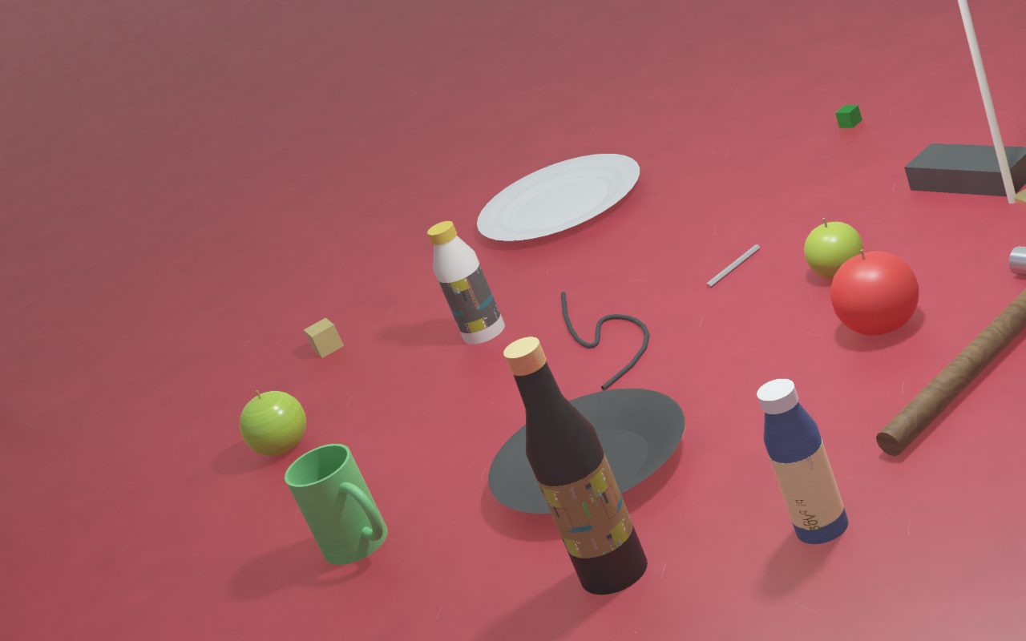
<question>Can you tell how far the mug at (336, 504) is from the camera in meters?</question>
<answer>The camera is 1.57 meters from the mug at (336, 504).</answer>
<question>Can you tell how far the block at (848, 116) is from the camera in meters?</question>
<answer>The camera is 2.04 meters from the block at (848, 116).</answer>
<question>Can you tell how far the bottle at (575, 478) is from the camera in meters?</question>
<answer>The camera is 1.36 meters from the bottle at (575, 478).</answer>
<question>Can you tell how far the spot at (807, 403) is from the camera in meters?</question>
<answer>The camera is 1.55 meters from the spot at (807, 403).</answer>
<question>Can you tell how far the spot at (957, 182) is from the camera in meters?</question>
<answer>The camera is 1.79 meters from the spot at (957, 182).</answer>
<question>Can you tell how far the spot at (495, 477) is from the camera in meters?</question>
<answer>The camera is 1.59 meters from the spot at (495, 477).</answer>
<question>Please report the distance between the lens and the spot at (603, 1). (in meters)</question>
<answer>About 2.84 meters from the camera.</answer>
